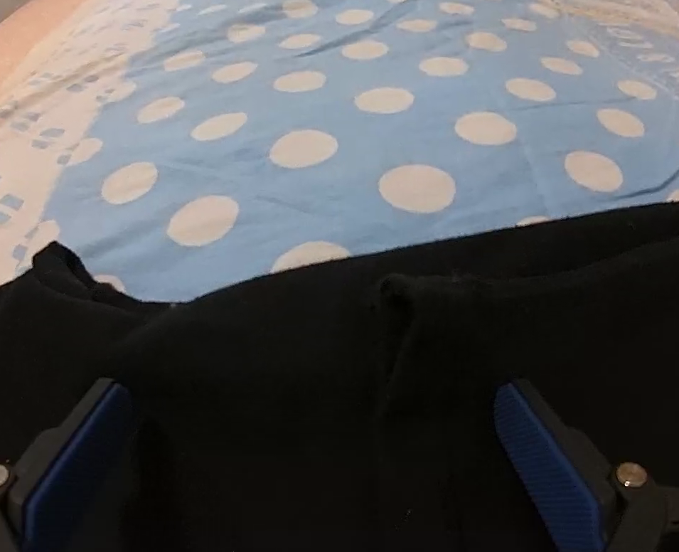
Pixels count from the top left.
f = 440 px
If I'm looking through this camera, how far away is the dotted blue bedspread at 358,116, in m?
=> 0.204 m
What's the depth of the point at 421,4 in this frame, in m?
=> 0.305 m
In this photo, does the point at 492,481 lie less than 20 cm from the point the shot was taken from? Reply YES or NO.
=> YES
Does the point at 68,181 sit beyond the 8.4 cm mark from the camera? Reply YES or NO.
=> YES
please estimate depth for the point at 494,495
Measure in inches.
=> 3.5 in
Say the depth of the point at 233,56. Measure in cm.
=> 26.7 cm
